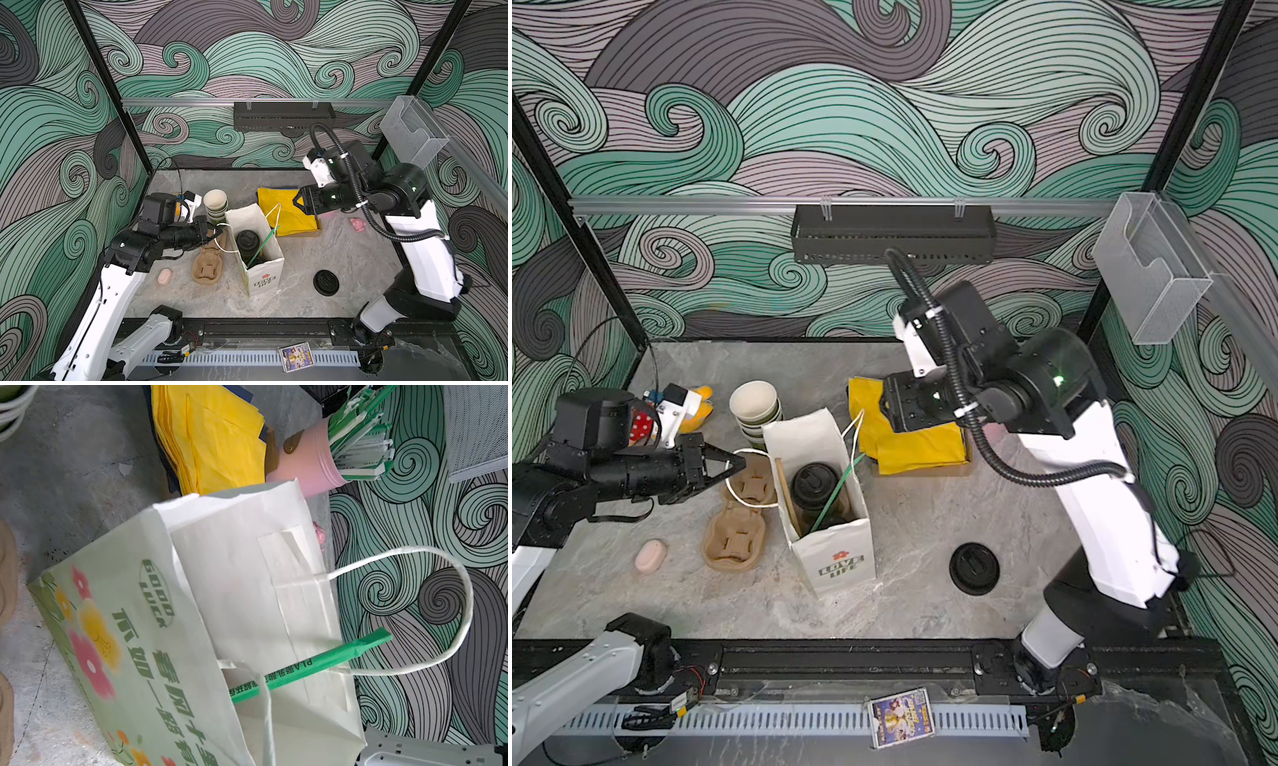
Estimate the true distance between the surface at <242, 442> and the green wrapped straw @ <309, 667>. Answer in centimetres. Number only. 38.1
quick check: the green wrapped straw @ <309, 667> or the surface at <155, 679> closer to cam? surface at <155, 679>
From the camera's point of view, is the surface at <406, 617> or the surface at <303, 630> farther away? surface at <406, 617>
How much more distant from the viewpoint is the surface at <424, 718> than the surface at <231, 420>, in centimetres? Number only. 23.9
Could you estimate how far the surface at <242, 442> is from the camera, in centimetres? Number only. 50.0
